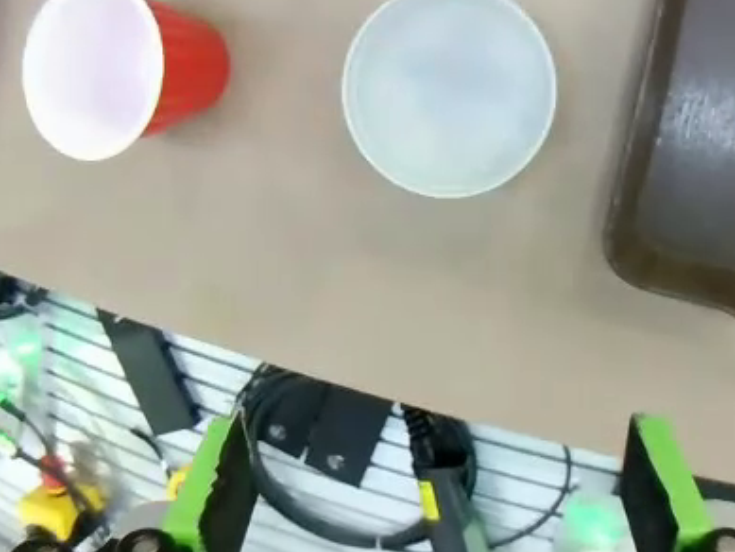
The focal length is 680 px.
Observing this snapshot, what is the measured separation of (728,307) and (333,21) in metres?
0.289

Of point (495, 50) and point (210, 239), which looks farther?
point (210, 239)

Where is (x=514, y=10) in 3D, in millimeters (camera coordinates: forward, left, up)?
(332, -75, 138)

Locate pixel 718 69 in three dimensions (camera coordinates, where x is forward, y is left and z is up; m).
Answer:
(0.337, -0.197, 0.116)

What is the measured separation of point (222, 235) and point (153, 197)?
0.194 ft

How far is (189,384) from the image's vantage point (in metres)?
0.685

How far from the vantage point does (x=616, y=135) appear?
367 mm

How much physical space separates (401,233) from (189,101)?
0.495ft

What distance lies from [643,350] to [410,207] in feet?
0.557

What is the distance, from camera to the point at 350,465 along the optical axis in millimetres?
639

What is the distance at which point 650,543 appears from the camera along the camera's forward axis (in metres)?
0.111

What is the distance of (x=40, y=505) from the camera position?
28.07 inches

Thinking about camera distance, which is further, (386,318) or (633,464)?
(386,318)

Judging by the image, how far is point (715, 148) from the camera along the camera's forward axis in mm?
351

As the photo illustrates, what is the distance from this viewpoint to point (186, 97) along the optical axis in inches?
14.51

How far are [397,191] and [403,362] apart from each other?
112 mm

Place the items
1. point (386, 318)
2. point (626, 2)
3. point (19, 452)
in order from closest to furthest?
point (626, 2) < point (386, 318) < point (19, 452)

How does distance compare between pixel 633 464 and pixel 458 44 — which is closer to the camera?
pixel 633 464

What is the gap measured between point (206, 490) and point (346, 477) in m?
0.548

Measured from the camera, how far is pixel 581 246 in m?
0.392

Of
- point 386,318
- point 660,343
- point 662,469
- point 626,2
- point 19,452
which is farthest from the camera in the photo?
point 19,452

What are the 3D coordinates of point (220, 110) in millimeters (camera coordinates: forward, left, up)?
(434, 98, 107)

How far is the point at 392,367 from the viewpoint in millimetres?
450
